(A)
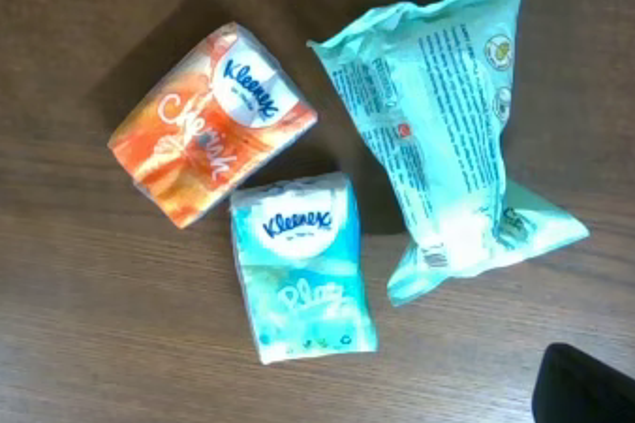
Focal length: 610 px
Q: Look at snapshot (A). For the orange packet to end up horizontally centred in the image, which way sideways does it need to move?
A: right
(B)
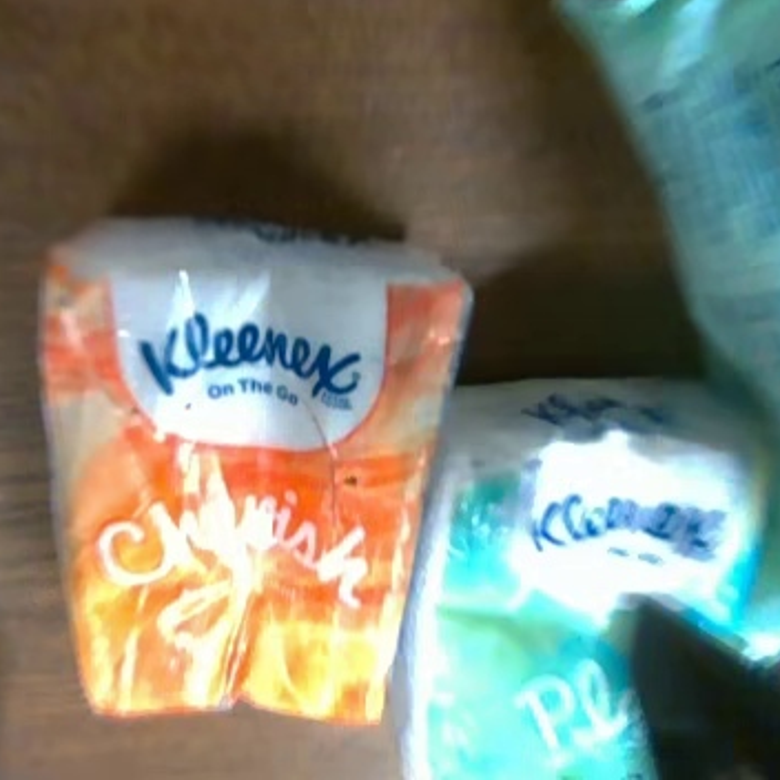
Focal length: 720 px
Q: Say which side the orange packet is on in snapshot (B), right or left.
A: left
